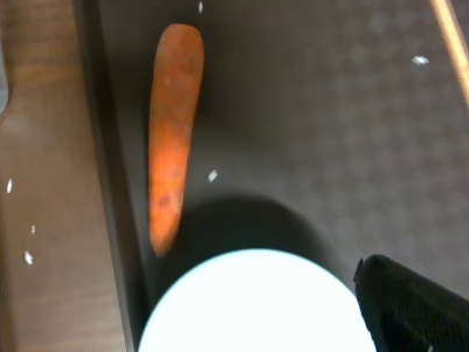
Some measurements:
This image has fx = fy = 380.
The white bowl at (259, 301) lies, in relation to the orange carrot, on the right side of it in the image.
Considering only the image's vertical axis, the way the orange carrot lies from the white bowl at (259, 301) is up.
